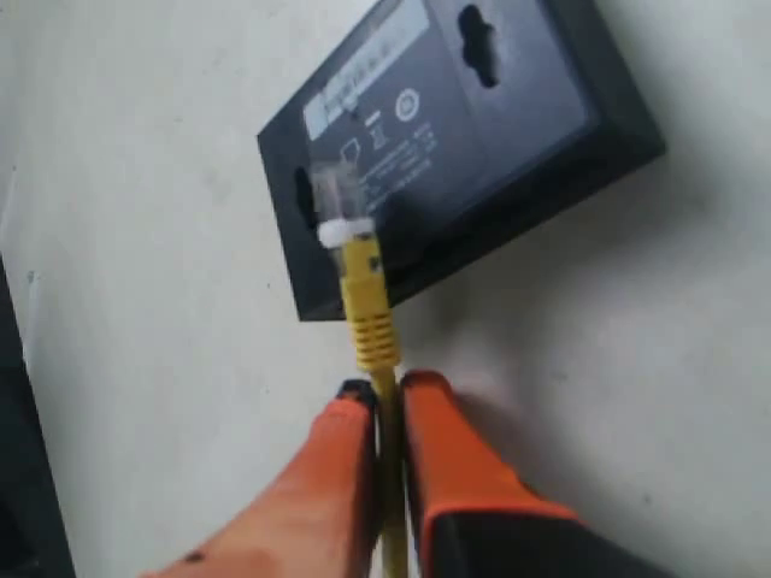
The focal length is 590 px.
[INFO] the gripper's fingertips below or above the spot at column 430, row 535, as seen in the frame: above
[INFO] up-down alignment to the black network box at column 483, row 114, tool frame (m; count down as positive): -0.062
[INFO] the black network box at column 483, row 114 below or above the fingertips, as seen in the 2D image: above
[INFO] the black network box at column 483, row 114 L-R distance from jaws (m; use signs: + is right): 0.016
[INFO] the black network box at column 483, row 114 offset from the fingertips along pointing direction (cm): 0.6
